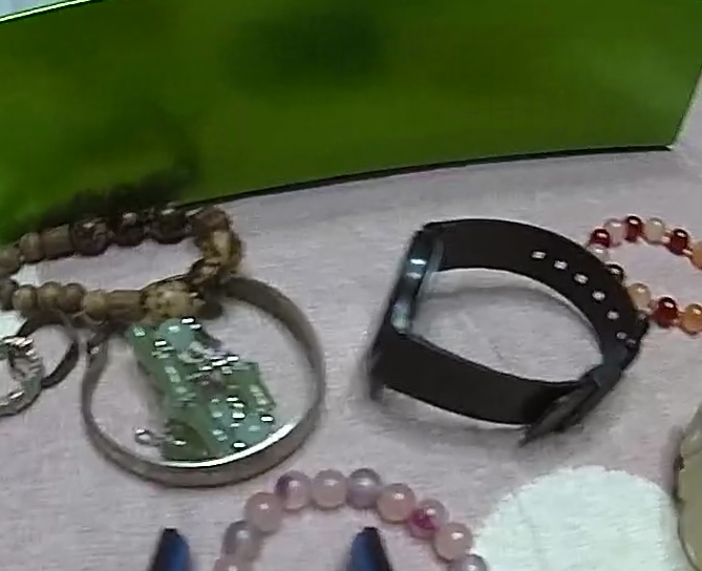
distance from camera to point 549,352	16.9 cm
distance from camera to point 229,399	13.6 cm
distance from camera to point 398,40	17.9 cm
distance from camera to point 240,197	20.0 cm
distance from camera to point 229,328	16.2 cm
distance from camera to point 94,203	18.0 cm
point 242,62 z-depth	16.7 cm
